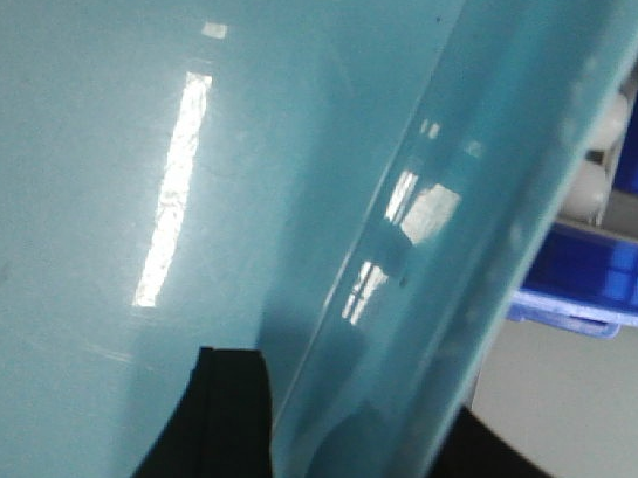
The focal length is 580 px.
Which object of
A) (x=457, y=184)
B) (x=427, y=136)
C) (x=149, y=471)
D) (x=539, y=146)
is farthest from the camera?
(x=427, y=136)

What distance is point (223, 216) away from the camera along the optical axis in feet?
0.541

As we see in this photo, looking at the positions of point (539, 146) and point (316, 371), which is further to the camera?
point (316, 371)

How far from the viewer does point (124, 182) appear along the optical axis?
16.4 cm

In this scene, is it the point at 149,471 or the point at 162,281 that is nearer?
the point at 149,471

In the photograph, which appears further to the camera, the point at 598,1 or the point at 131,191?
the point at 131,191

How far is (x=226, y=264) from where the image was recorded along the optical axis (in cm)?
16.8

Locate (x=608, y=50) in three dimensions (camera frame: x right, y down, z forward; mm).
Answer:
(42, -27, 84)

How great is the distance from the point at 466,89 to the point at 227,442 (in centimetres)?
9.8

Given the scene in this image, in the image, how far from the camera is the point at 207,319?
173 mm

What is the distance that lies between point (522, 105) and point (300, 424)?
0.304ft

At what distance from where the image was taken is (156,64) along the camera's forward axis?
0.521ft

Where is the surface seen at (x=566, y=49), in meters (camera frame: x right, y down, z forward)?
(0.040, -0.031, 0.095)

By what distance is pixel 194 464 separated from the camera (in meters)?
0.076

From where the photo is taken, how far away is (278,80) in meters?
0.162

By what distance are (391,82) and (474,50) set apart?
0.027 meters

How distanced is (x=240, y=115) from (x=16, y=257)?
0.258ft

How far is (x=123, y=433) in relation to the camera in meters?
0.186

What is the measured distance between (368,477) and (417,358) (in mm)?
20

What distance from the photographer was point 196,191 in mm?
164

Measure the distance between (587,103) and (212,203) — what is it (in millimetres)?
105

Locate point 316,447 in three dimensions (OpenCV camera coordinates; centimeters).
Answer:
(0.0, 4.5, 12.6)

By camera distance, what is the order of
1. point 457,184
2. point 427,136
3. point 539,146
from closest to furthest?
1. point 539,146
2. point 457,184
3. point 427,136
